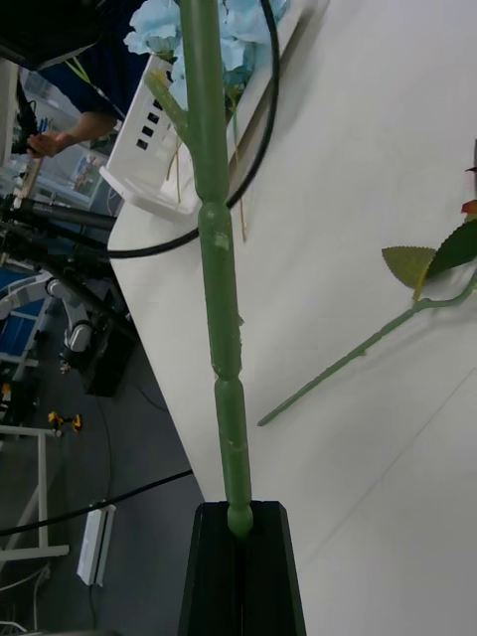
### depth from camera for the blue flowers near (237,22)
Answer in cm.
44.7 cm

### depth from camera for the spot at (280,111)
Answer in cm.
50.6 cm

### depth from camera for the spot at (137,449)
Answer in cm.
219.9 cm

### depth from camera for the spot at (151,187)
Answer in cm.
73.7 cm

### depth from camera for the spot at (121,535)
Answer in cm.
209.8 cm

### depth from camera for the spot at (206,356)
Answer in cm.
49.8 cm

